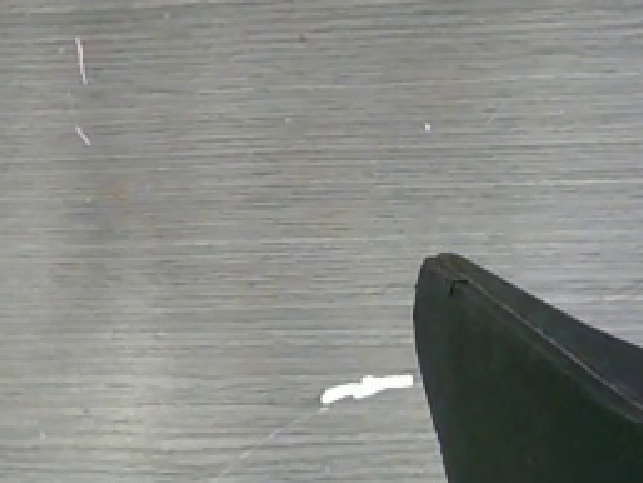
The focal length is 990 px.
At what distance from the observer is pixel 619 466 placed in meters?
0.095

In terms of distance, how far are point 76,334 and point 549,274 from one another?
163 millimetres

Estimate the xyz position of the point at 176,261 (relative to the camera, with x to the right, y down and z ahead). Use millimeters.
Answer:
(-51, 7, 341)

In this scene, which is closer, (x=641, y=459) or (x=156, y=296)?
(x=641, y=459)

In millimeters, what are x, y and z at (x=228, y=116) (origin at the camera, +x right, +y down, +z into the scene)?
(-32, -44, 341)

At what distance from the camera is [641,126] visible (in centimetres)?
35.5

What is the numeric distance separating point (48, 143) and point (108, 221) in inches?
1.37

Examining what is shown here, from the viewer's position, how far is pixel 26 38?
333 mm

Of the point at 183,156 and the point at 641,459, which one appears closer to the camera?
the point at 641,459

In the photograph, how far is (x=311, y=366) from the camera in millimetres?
347

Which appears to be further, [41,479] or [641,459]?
[41,479]

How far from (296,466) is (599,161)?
0.146 metres

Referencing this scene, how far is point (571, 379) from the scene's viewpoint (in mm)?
102

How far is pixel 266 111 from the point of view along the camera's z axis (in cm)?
34.2

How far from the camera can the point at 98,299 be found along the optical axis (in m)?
0.339

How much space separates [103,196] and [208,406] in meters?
0.081

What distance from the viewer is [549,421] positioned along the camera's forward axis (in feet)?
0.357

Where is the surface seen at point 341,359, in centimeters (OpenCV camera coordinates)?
(0.6, 4.0, 34.8)

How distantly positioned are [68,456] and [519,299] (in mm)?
249

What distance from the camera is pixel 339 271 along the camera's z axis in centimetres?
34.7

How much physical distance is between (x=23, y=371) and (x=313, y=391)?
10.1 cm
